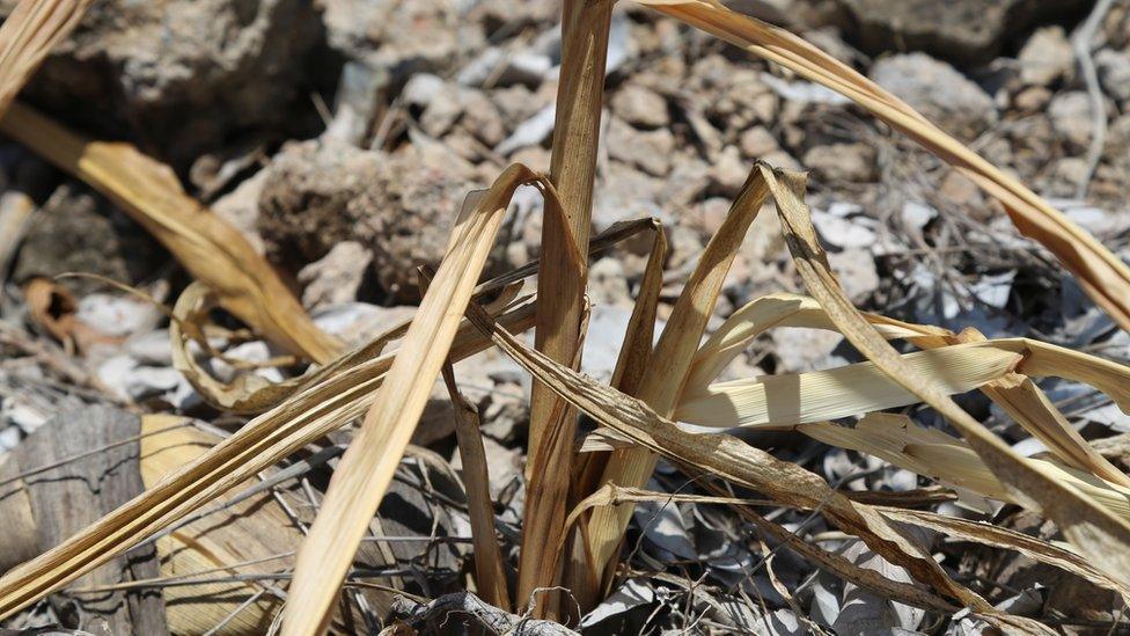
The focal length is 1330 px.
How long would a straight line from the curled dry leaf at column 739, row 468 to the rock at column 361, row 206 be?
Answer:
295 mm
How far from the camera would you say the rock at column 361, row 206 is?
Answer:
604 mm
